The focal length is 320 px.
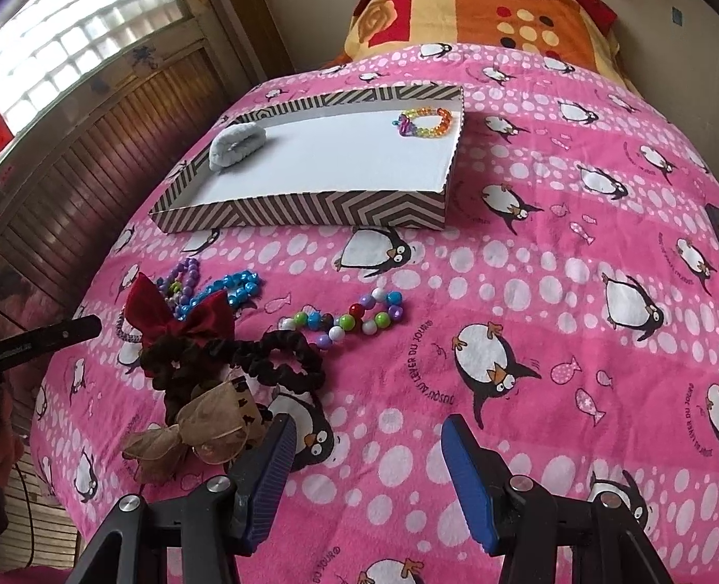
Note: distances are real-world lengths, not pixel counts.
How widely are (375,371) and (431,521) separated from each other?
88 millimetres

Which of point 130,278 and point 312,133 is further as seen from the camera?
point 312,133

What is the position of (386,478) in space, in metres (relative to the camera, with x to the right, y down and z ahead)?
(0.014, 0.093, 0.140)

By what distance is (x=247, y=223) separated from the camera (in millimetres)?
281

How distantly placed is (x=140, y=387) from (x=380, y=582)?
0.235 metres

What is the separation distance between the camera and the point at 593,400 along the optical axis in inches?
5.22

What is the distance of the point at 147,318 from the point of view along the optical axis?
0.210 metres

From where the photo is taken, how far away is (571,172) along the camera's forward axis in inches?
9.42

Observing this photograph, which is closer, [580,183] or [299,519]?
[299,519]

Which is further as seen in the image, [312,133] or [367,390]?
[312,133]

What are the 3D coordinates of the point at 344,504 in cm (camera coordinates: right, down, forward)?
(-0.8, 10.7, 13.6)

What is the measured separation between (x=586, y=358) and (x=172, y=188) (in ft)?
1.450

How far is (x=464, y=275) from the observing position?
20.0 centimetres

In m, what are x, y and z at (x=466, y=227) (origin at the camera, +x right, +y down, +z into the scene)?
(0.078, -0.049, 0.224)

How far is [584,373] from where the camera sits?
143 mm

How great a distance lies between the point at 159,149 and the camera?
54.1 centimetres

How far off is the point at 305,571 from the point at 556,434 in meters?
0.151

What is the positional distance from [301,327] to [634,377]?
214 mm

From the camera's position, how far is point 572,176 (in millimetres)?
236

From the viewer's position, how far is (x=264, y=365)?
6.33 inches

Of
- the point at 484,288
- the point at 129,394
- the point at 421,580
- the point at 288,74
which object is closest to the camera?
the point at 421,580

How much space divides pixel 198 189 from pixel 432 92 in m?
0.315

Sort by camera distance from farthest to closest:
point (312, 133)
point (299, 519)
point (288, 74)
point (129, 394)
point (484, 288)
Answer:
point (288, 74) > point (312, 133) > point (129, 394) > point (484, 288) > point (299, 519)
